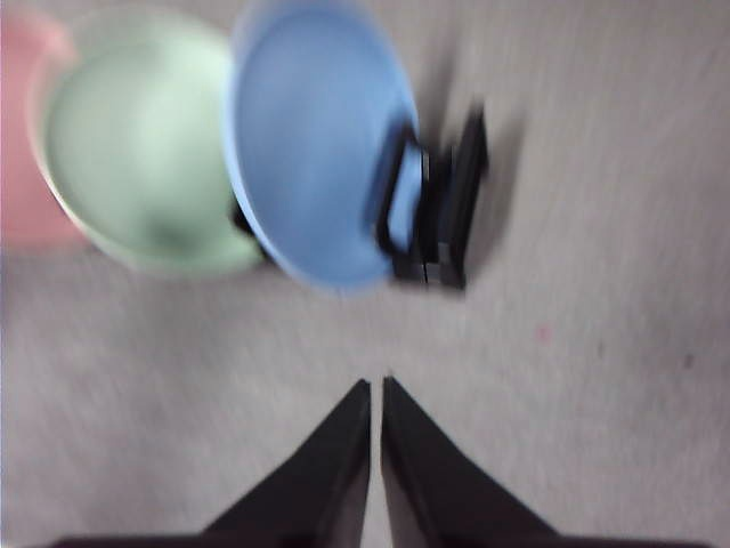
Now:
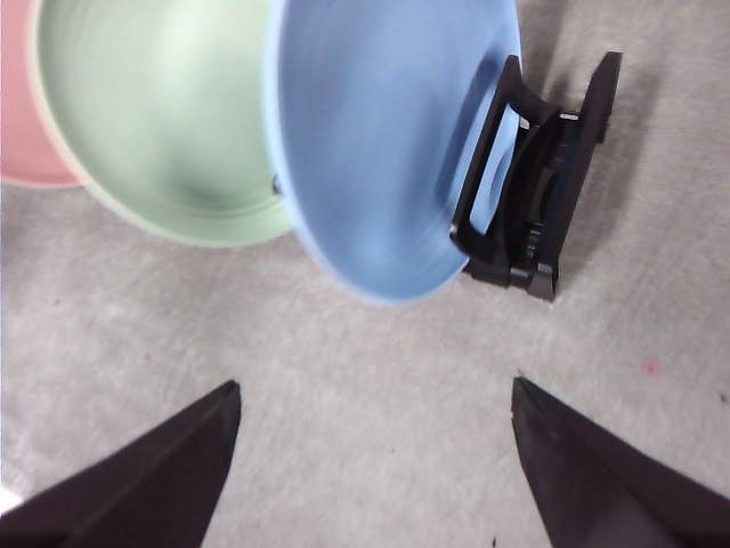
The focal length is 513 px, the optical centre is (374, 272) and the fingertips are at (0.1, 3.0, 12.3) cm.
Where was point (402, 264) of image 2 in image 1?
[337, 260]
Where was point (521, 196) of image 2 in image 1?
[429, 212]
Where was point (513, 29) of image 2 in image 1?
[408, 97]
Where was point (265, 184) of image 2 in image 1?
[227, 224]
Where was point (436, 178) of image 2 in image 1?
[360, 206]
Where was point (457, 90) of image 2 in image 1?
[370, 145]
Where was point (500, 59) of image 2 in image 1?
[399, 120]
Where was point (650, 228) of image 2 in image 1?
[529, 231]
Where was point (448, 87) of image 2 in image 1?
[364, 144]
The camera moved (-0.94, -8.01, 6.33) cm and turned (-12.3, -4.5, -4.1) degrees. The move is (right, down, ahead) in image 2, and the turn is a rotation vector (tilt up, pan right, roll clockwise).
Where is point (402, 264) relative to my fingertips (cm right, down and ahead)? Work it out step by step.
Match in image 1: (337, 260)
Lens distortion: small
With the camera's turn undone = (337, 260) rotated by (12.3, 4.5, 4.1) degrees = (382, 146)
Parallax in y = 146 − 264 = -118 px
Pixels from centre = 146 − 272 = -126 px
Depth = (focal length × move down − pixels from centre × move ahead) ÷ parallax = (513 × (-8.01) − (-126) × 6.33) ÷ (-118) = (-4109.13 − (-797.58)) ÷ (-118) = -3311.55 ÷ (-118) = 28.1 cm
Right of the camera = (x − centre x) × depth ÷ focal length = (402 − 374) × 28.1 ÷ 513 = 1.5 cm
Down from the camera = (y − centre y) × depth ÷ focal length = (264 − 272) × 28.1 ÷ 513 = -0.4 cm
From the fingertips = (right, down, depth) − fingertips = (1.5, -0.4, 28.1) − (0.1, 3.0, 12.3) = (1.4, -3.4, 15.8) cm
Is that point where the fingertips would close? no
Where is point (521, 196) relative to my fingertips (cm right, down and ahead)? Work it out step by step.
Match in image 1: (429, 212)
Lens distortion: small
With the camera's turn undone = (429, 212) rotated by (12.3, 4.5, 4.1) degrees = (483, 100)
Parallax in y = 100 − 196 = -96 px
Pixels from centre = 100 − 272 = -172 px
Depth = (focal length × move down − pixels from centre × move ahead) ÷ parallax = (513 × (-8.01) − (-172) × 6.33) ÷ (-96) = (-4109.13 − (-1088.76)) ÷ (-96) = -3020.37 ÷ (-96) = 31.5 cm
Right of the camera = (x − centre x) × depth ÷ focal length = (521 − 374) × 31.5 ÷ 513 = 9.0 cm
Down from the camera = (y − centre y) × depth ÷ focal length = (196 − 272) × 31.5 ÷ 513 = -4.7 cm
From the fingertips = (right, down, depth) − fingertips = (9.0, -4.7, 31.5) − (0.1, 3.0, 12.3) = (8.9, -7.7, 19.2) cm
Is that point where the fingertips would close? no
